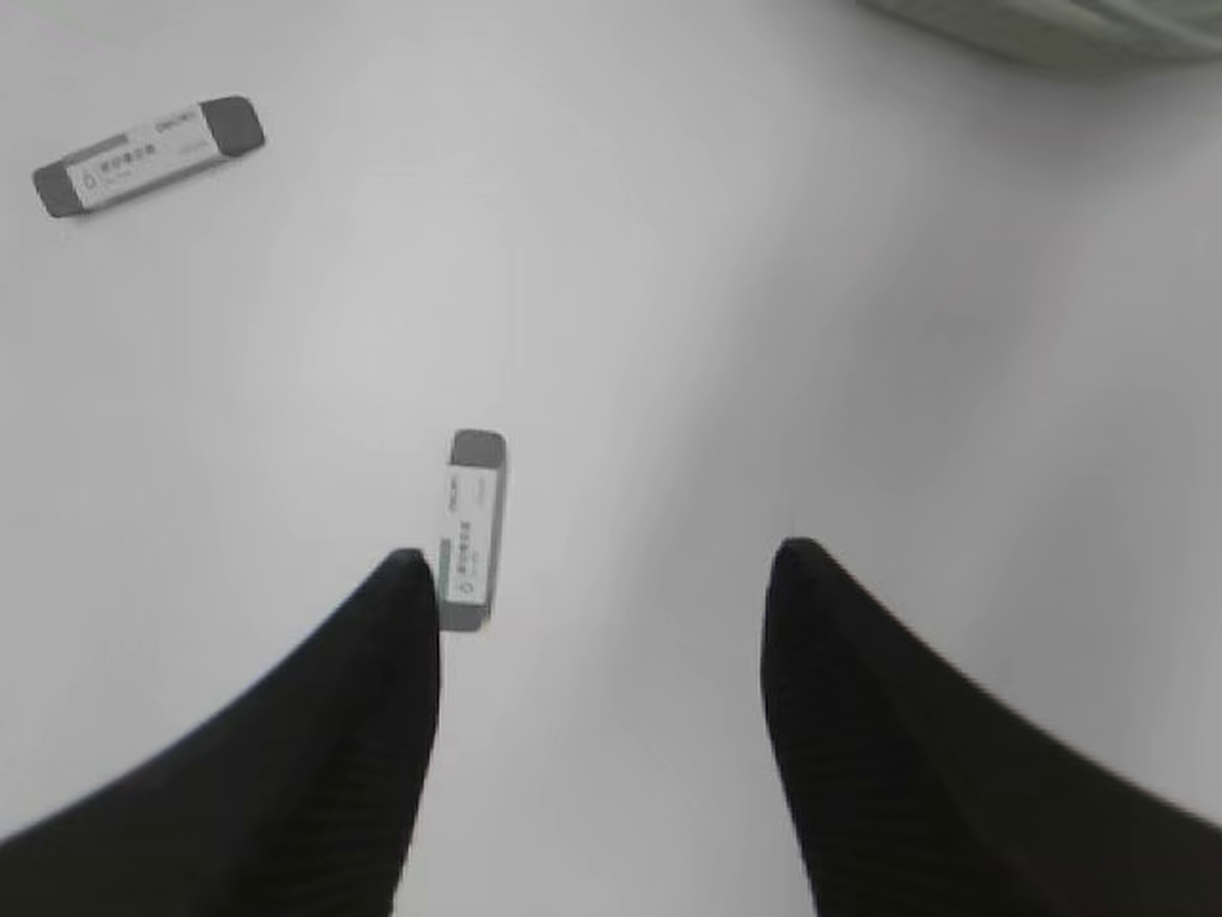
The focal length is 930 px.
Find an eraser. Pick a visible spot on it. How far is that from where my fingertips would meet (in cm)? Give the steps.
Where the fingertips would meet: at (605, 620), depth ≈ 12.1 cm
Eraser: at (214, 132), depth ≈ 26.5 cm
Ahead = object depth − fingertip depth = 26.5 − 12.1 = 14.4 cm
Right of the fingertips ≈ -11.1 cm
Down from the fingertips ≈ -10.7 cm
Distance = √(ahead² + right² + down²) = √(14.4² + (-11.1)² + (-10.7)²) = 21.1 cm
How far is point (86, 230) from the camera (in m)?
0.281
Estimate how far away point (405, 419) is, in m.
0.292
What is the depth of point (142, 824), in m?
0.065
